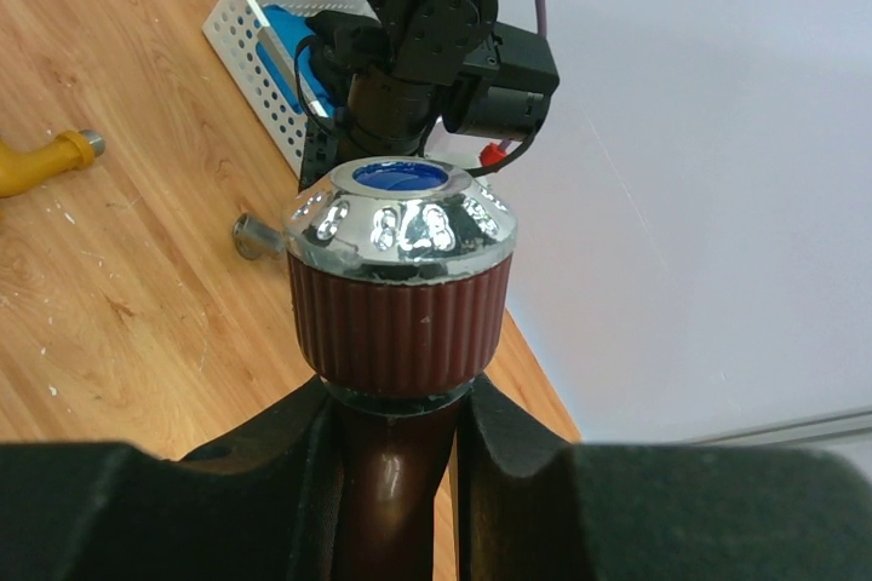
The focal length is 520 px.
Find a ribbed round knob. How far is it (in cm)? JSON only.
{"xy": [399, 230], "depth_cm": 7.3}
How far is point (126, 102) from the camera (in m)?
0.441
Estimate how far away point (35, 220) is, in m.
0.354
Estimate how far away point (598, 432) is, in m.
0.854
